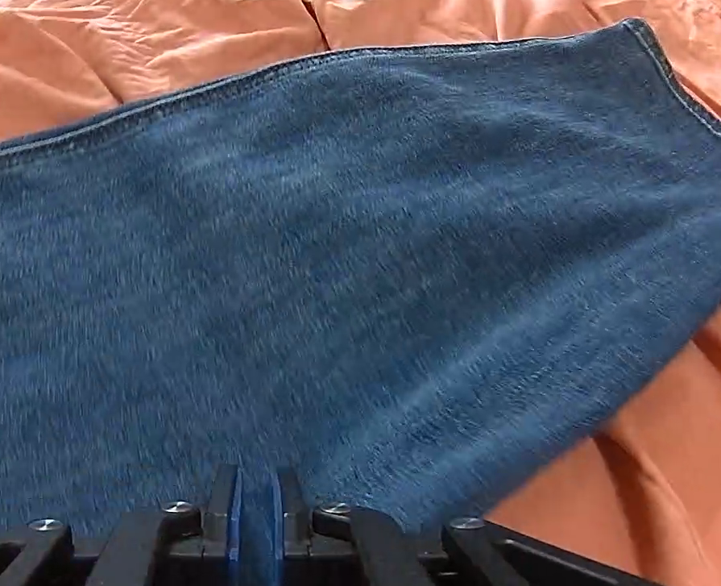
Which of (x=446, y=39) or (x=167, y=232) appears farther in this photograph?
(x=446, y=39)

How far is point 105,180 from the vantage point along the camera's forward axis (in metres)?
0.203

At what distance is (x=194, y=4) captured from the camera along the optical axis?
30.6 cm

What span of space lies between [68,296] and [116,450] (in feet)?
0.192

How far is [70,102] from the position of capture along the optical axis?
241 millimetres

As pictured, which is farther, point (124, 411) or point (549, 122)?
point (549, 122)

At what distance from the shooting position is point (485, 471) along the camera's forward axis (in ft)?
0.478

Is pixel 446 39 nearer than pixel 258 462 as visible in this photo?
No

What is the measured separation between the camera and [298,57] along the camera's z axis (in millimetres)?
290

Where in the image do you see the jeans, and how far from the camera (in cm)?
(182,285), 18.3 cm

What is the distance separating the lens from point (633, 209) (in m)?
0.243

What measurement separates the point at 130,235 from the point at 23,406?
0.231 ft

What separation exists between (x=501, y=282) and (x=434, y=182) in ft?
0.169

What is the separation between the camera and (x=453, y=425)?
0.530 ft

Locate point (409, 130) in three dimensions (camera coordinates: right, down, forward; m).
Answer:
(0.022, -0.069, 0.248)

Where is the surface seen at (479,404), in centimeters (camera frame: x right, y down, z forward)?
(3.5, 3.1, 16.6)

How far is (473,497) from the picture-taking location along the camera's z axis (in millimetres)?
141

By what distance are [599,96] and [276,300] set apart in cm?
23.0
